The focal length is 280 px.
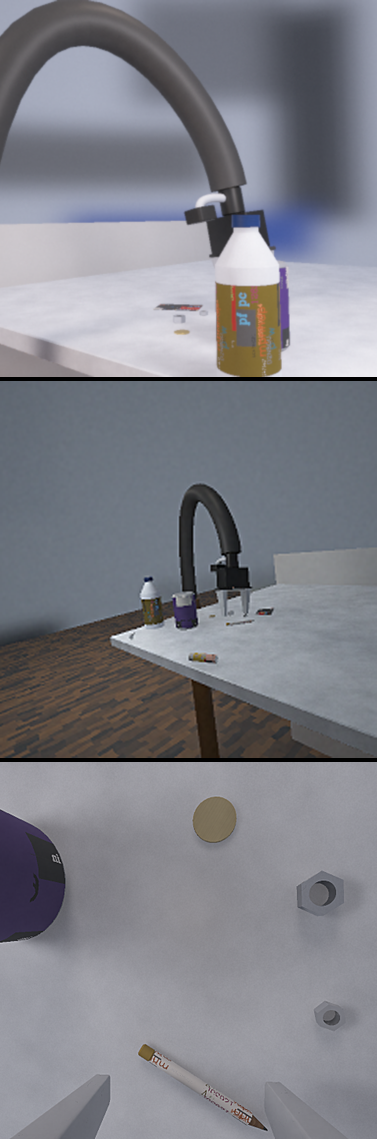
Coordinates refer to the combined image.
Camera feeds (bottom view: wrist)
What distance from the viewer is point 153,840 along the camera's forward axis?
0.159 metres

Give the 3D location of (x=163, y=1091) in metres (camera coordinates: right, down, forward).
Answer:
(-0.016, 0.089, 0.175)

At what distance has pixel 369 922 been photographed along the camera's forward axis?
0.148m

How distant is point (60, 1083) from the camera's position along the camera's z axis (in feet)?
0.608

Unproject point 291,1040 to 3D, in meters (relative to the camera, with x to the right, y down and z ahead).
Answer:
(0.058, 0.051, 0.161)

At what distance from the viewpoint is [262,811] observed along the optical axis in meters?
0.149

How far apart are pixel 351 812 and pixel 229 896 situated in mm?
72

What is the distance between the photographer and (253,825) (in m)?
0.151

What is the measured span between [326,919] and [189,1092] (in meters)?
0.129

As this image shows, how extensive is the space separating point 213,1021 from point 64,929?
10.8 centimetres

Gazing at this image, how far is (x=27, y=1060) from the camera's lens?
18.7 cm

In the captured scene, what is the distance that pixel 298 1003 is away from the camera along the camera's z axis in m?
0.158

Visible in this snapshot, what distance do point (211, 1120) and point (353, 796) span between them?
0.646 ft

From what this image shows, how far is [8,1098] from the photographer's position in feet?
0.632

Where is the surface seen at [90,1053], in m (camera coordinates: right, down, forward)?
(-0.064, 0.068, 0.180)

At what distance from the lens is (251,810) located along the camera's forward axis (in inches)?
5.91

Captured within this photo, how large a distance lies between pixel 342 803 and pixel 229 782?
0.058 m
